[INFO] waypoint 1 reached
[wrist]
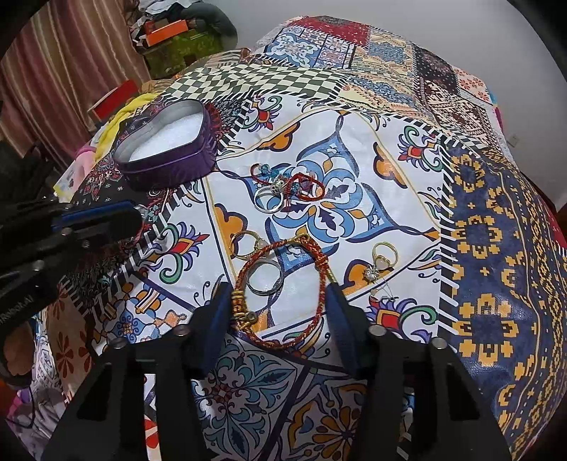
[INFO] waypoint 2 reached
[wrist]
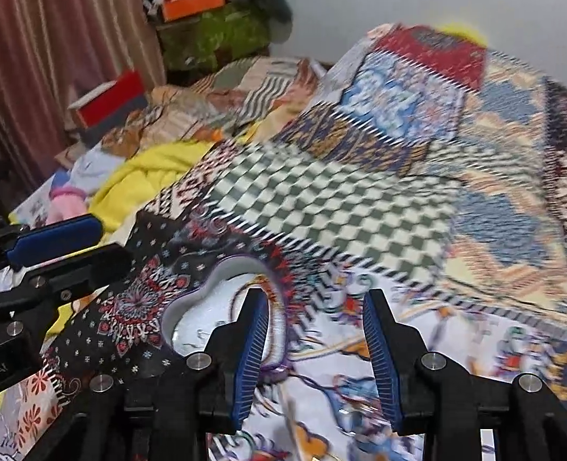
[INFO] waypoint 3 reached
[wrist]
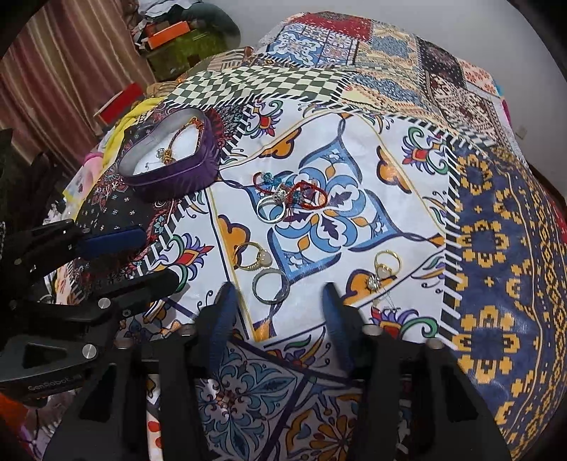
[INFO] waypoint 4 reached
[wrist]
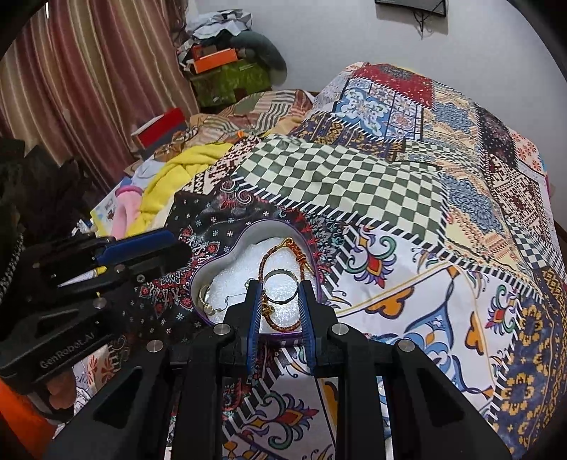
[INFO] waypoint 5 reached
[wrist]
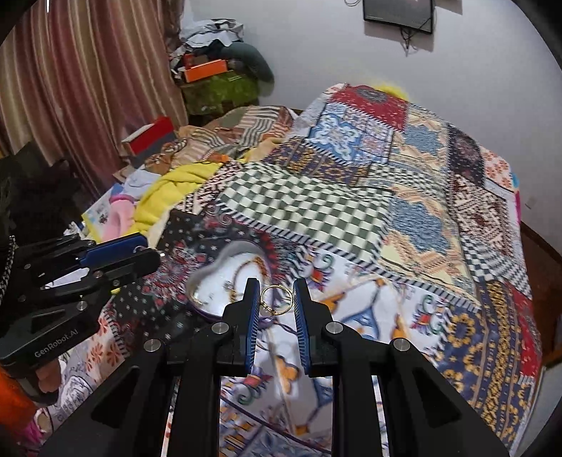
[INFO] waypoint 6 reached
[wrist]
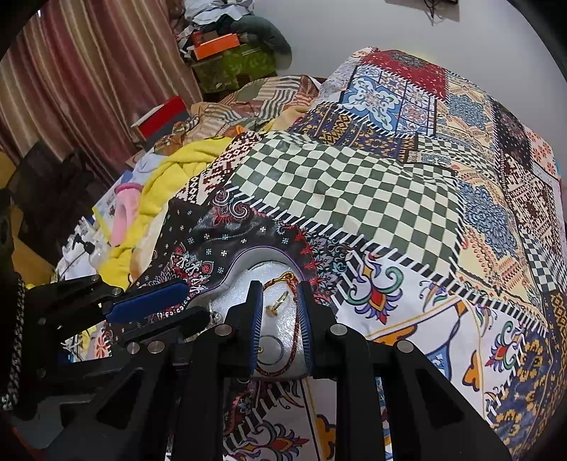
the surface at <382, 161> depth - 22.2 cm
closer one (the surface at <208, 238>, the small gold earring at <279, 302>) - The small gold earring at <279, 302>
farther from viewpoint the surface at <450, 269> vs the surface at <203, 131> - The surface at <203, 131>
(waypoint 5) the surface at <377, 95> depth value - 58.0 cm
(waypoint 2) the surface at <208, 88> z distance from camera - 105.6 cm
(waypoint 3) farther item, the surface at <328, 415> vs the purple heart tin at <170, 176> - The purple heart tin at <170, 176>
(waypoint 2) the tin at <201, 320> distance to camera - 24.6 cm
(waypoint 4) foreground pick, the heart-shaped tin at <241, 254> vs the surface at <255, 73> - The heart-shaped tin at <241, 254>
